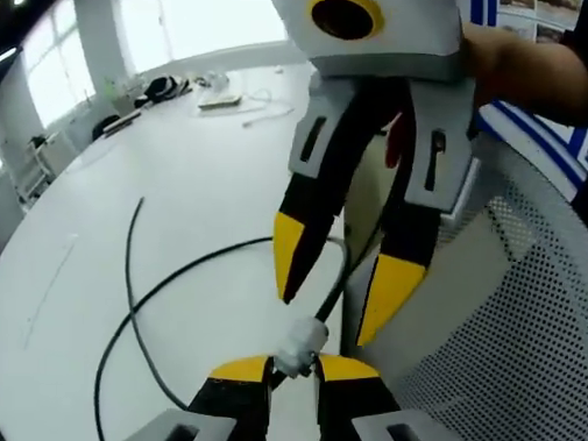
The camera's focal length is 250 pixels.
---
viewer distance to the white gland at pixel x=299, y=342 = 10.3 centimeters
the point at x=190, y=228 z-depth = 38.8 centimeters
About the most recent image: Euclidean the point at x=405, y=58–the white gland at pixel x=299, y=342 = 13.2 centimeters
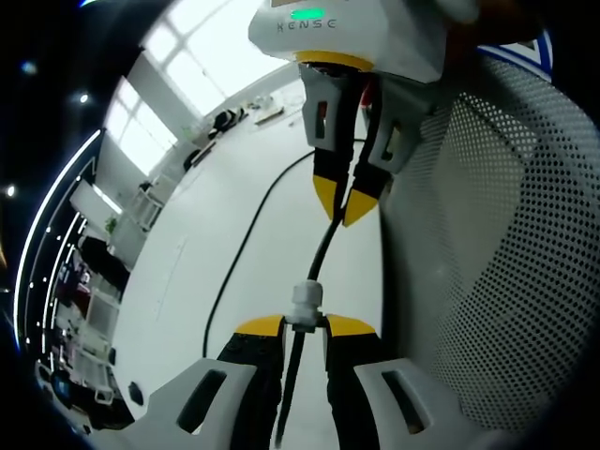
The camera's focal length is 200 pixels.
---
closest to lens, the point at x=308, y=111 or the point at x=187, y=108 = The point at x=308, y=111
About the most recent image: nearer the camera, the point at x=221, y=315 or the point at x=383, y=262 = The point at x=383, y=262
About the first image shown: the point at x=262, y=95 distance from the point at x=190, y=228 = 74.3 centimeters
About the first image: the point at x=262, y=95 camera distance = 91.3 centimeters
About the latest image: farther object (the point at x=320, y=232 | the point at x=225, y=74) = The point at x=225, y=74
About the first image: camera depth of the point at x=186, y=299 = 29.4 centimeters
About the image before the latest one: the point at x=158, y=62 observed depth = 183.7 centimeters
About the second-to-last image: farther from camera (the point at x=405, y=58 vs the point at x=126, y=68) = The point at x=126, y=68
